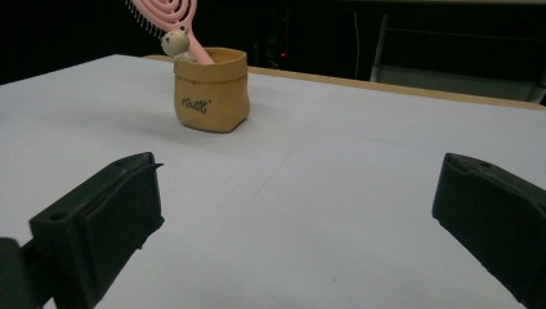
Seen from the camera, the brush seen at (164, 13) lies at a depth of 0.28 m.
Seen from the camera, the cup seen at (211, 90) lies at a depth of 0.28 m.
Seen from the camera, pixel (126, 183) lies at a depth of 0.07 m.
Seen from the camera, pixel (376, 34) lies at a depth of 1.49 m.
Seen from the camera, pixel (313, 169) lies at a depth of 0.25 m.
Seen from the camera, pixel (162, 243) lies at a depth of 0.18 m.
